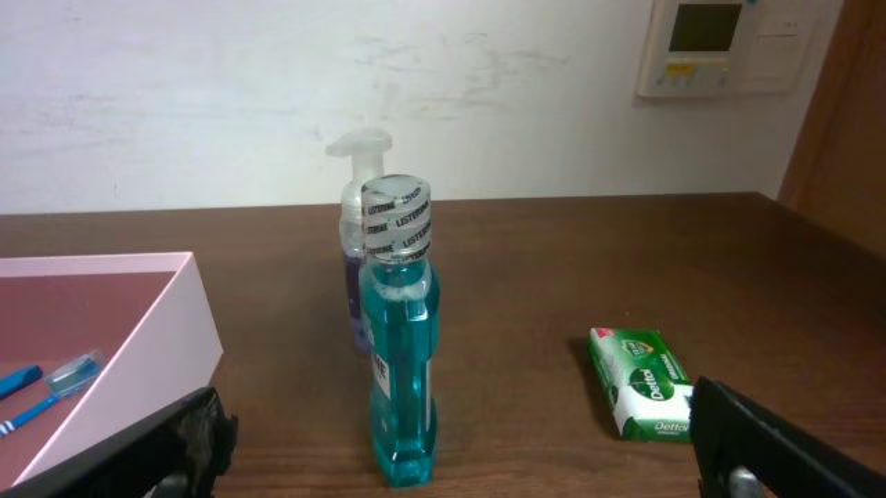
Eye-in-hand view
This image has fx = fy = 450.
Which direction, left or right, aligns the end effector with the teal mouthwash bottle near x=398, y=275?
Left.
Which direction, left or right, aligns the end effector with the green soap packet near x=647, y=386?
Right.
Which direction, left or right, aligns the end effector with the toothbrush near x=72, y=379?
Left.
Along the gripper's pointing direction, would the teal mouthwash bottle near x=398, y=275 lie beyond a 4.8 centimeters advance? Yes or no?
Yes.
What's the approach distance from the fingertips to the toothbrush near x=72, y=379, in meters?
0.174 meters.
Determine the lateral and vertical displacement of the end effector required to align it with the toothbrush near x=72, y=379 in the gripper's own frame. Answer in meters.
Left: 0.261 meters; down: 0.145 meters.
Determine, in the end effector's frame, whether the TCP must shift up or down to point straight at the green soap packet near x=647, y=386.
Down.
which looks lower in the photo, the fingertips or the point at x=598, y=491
The point at x=598, y=491.
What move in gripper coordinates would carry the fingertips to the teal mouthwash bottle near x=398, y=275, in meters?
Left: 0.019 meters; down: 0.025 meters; forward: 0.108 meters.
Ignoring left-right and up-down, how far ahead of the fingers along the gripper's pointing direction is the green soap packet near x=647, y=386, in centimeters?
15.4 centimeters.
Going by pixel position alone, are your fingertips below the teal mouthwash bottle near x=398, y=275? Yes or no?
Yes.
